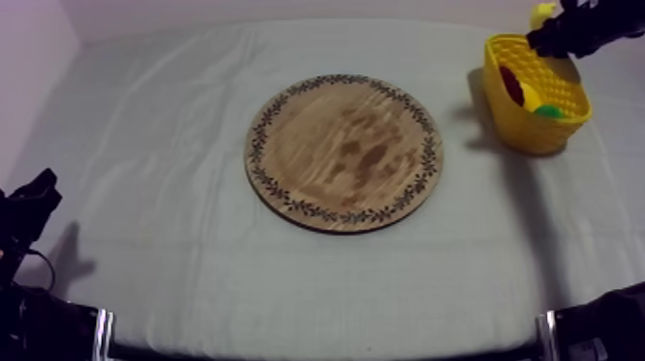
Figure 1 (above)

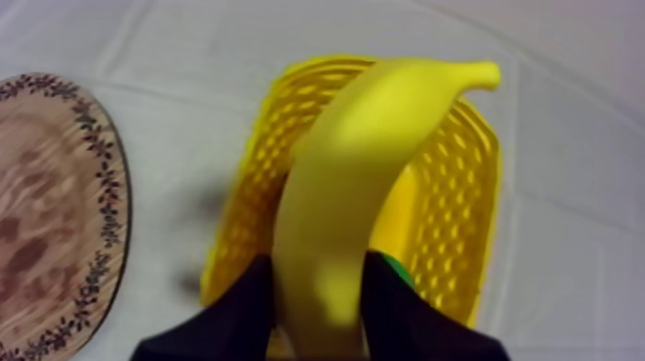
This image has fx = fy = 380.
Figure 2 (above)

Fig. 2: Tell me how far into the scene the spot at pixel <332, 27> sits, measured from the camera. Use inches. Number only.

14.6

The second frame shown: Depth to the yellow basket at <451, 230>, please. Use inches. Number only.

11.3

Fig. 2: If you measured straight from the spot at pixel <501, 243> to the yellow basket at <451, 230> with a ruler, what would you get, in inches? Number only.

4.1

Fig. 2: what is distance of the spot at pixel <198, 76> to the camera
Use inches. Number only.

13.1

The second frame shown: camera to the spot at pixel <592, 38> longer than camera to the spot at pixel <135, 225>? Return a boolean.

true

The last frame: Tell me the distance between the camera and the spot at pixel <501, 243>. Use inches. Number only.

13.8

